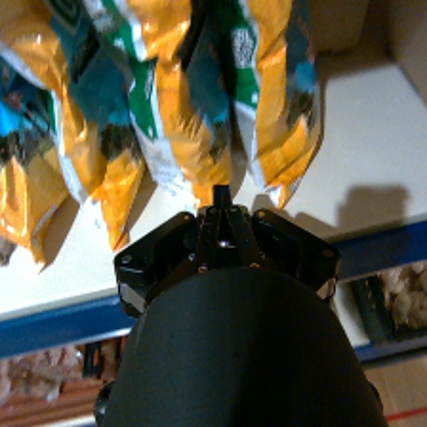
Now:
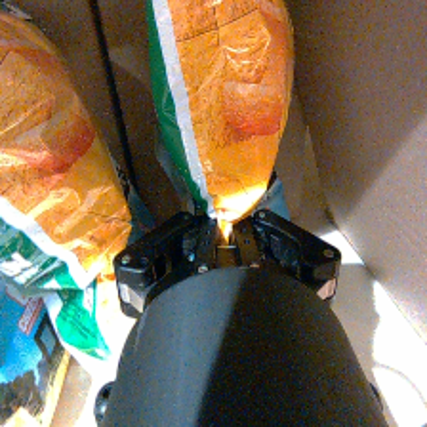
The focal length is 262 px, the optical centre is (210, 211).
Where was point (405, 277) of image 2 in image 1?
out of view
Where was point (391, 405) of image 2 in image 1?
[418, 194]
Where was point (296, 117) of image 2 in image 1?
out of view
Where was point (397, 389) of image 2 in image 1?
[426, 185]
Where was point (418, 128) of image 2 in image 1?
out of view
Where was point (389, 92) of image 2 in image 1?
out of view
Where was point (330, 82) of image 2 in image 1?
out of view
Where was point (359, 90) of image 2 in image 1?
out of view
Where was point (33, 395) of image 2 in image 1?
[133, 144]
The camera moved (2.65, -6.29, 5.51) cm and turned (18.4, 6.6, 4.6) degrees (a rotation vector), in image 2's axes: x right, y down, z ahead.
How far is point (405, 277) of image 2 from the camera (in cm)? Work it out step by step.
In image 1: out of view, so can't triangulate
Depth by eye: about 21.7 cm
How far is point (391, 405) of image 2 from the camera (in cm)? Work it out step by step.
In image 1: (418, 194)
Lens distortion: too large to triangulate
Depth by eye: about 21.1 cm
